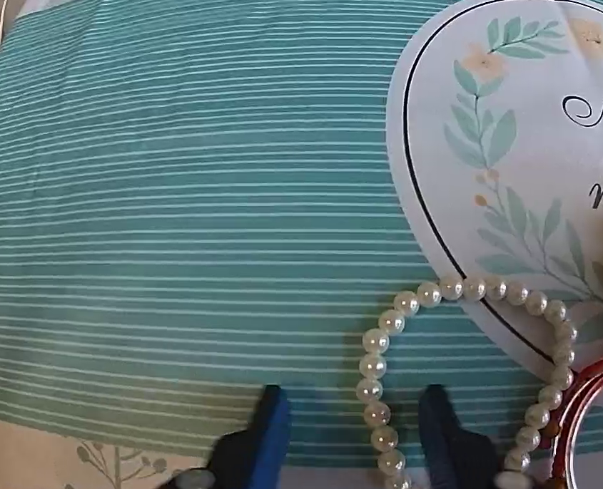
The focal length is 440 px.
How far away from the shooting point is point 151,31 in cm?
18.9

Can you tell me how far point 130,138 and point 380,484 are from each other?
15.6 centimetres

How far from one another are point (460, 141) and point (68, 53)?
0.198 m

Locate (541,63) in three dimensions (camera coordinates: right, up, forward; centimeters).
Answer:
(10.2, 8.3, 16.0)

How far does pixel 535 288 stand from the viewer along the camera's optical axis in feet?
0.420

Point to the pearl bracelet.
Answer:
(449,292)

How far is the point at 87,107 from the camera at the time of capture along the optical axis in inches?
6.95

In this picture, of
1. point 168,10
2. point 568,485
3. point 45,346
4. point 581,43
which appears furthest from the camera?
point 168,10

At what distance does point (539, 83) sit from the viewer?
0.156 meters

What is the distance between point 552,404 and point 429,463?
0.159ft

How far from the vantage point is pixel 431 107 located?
155mm

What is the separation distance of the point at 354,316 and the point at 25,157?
0.539 feet

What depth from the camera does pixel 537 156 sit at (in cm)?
14.4

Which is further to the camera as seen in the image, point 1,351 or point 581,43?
point 581,43

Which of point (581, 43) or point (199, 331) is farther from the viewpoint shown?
point (581, 43)

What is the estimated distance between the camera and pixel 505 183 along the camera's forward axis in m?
0.142

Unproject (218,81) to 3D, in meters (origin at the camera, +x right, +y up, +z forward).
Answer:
(-0.035, 0.067, 0.171)

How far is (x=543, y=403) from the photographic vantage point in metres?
0.113
